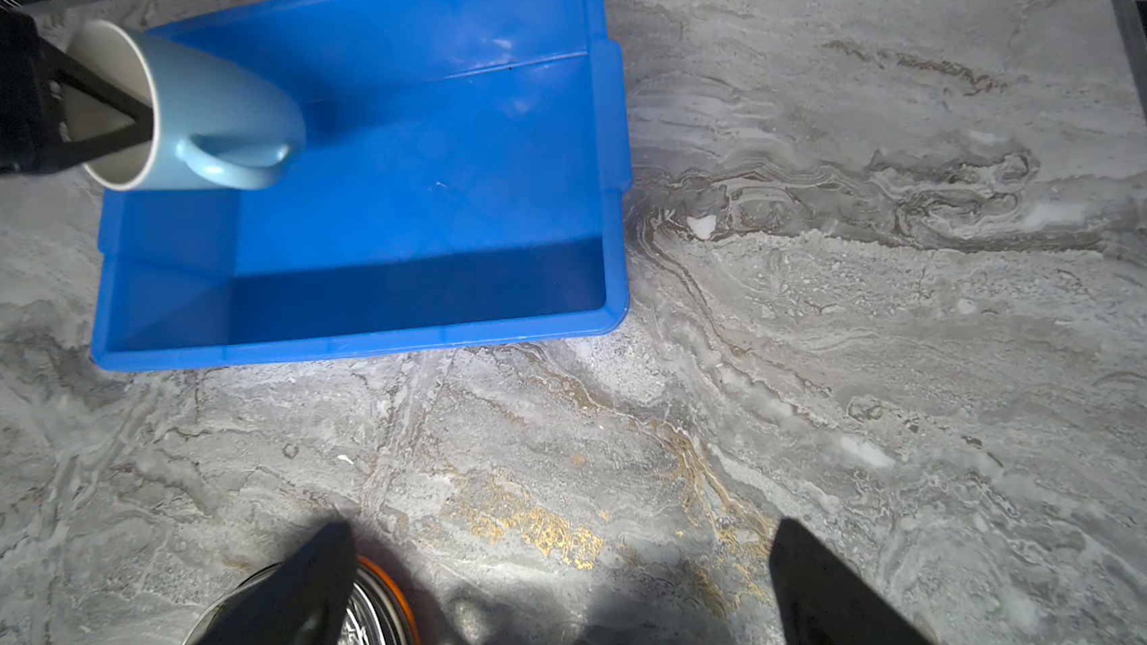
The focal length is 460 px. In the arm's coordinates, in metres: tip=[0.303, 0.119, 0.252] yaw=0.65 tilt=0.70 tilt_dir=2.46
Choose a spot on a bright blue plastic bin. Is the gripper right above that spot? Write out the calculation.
Bright blue plastic bin: at (437, 227)
Going straight down, the gripper lands at: (620, 435)
Error right in the picture ≈ -0.147 m
Error up in the picture ≈ 0.154 m
Picture right, in the arm's axes = (cos(yaw), sin(yaw)) = (cos(0.65), sin(0.65)) = (0.796, 0.605)
Picture up, in the arm's axes = (-sin(yaw), cos(yaw)) = (-0.605, 0.796)
Move = error right * picture right + error up * picture up = -0.147 * (0.796, 0.605) + 0.154 * (-0.605, 0.796) = (-0.210, 0.034) m
Goal = tip + move = (0.303, 0.119) + (-0.210, 0.034) = (0.093, 0.153) m
Distance to move = sqrt((-0.210)^2 + 0.034^2) = 0.213 m
Lined up (within 0.02 m)? 0.213 >= 0.02, so no
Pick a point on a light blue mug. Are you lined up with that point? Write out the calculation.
Light blue mug: at (229, 123)
Going straight down, the gripper lands at: (620, 435)
Error right in the picture ≈ -0.223 m
Error up in the picture ≈ 0.179 m
Picture right, in the arm's axes = (cos(yaw), sin(yaw)) = (cos(0.65), sin(0.65)) = (0.796, 0.605)
Picture up, in the arm's axes = (-sin(yaw), cos(yaw)) = (-0.605, 0.796)
Move = error right * picture right + error up * picture up = -0.223 * (0.796, 0.605) + 0.179 * (-0.605, 0.796) = (-0.286, 0.008) m
Goal = tip + move = (0.303, 0.119) + (-0.286, 0.008) = (0.017, 0.127) m
Distance to move = sqrt((-0.286)^2 + 0.008^2) = 0.286 m
Lined up (within 0.02 m)? 0.286 >= 0.02, so no
